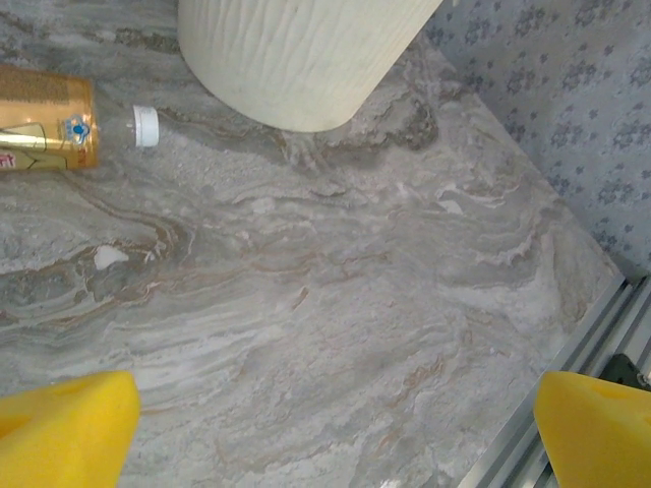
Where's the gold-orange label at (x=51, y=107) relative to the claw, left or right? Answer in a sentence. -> For alignment with the gold-orange label at (x=51, y=107), the direction of travel is left.
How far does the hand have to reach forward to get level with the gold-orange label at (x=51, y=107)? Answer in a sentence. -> Along where the gripper points, the separation between its tips and the gold-orange label at (x=51, y=107) is 8 in.
